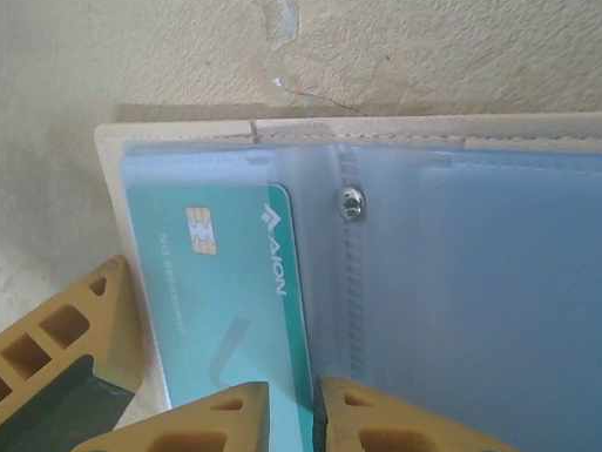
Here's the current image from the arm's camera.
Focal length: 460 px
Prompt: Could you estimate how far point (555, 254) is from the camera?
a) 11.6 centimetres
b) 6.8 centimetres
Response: b

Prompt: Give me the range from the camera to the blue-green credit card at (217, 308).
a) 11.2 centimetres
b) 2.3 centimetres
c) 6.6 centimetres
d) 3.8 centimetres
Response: a

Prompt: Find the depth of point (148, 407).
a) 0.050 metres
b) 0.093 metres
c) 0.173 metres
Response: c

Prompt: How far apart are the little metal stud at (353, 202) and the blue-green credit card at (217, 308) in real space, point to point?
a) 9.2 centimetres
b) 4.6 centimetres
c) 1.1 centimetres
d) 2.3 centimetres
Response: b

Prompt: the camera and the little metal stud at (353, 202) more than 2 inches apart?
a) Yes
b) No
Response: a

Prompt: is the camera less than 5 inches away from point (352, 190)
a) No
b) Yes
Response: b

